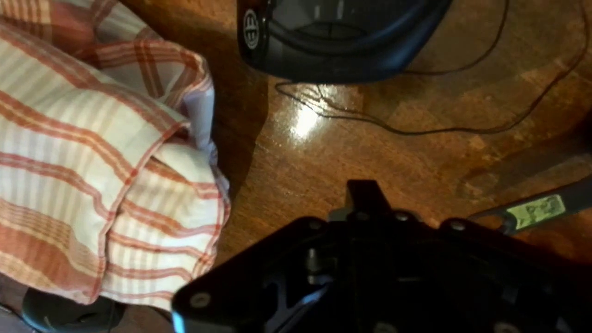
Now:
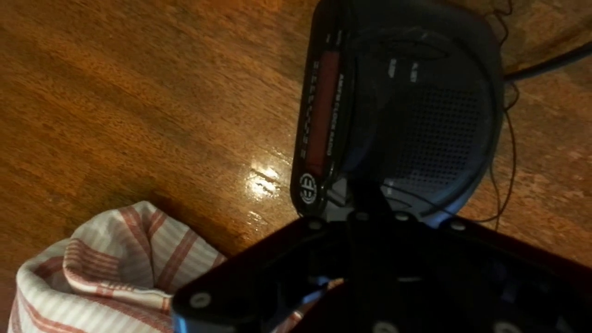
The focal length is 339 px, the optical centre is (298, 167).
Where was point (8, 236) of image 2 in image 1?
out of view
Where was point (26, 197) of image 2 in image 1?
out of view
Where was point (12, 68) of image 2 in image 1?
out of view
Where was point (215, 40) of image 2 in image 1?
out of view
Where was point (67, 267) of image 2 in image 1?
out of view
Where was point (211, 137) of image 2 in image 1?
out of view
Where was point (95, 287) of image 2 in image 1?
out of view
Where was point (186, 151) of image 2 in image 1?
out of view
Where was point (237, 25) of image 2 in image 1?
out of view
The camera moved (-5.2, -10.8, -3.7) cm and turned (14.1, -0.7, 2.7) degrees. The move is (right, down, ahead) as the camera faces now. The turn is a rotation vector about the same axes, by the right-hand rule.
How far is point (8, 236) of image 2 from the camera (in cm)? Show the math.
Same point in image 1: out of view, so can't triangulate
Depth ≈ 28.3 cm
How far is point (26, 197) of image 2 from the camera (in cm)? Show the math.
Same point in image 1: out of view, so can't triangulate
Depth ≈ 27.0 cm
